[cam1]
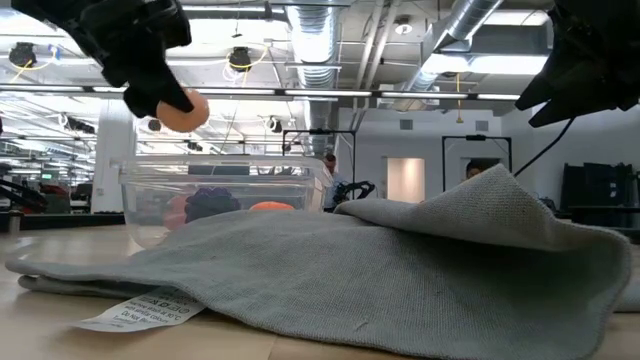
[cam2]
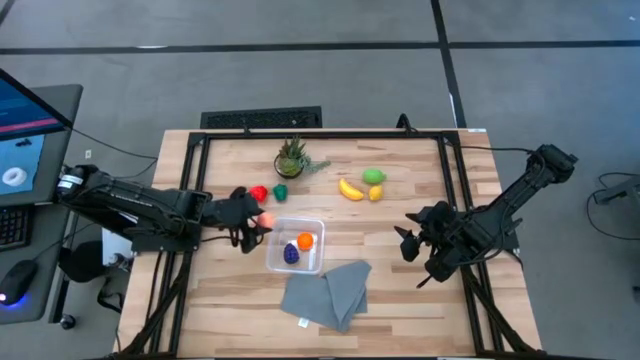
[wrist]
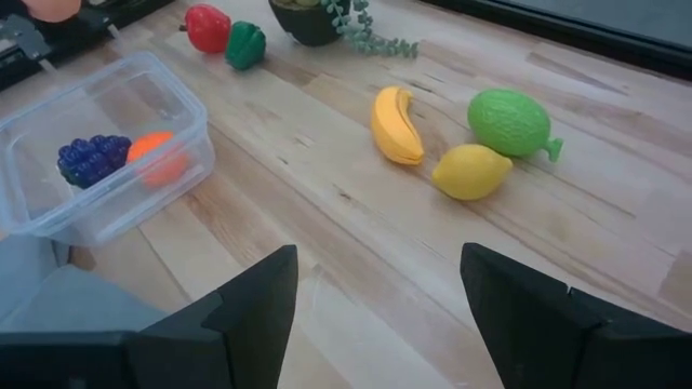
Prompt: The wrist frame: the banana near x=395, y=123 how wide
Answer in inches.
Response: 1.4

